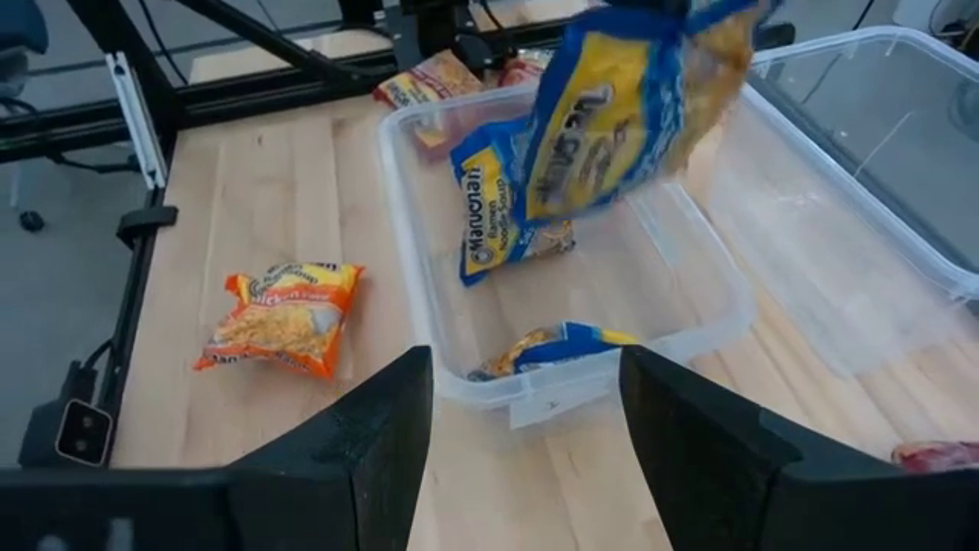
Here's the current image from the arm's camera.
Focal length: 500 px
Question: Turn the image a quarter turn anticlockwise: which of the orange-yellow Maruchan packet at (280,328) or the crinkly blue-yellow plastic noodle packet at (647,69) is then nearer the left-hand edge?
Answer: the crinkly blue-yellow plastic noodle packet

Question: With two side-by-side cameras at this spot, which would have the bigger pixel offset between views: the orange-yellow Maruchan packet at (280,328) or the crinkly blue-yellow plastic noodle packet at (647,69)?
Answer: the crinkly blue-yellow plastic noodle packet

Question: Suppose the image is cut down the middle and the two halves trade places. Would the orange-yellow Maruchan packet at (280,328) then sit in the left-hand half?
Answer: no

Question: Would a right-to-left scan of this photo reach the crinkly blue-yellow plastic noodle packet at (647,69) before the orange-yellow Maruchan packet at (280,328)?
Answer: yes

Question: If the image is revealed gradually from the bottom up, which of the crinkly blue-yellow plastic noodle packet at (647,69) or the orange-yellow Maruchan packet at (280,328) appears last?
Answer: the crinkly blue-yellow plastic noodle packet

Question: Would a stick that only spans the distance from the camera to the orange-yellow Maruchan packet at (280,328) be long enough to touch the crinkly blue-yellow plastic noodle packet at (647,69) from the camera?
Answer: yes

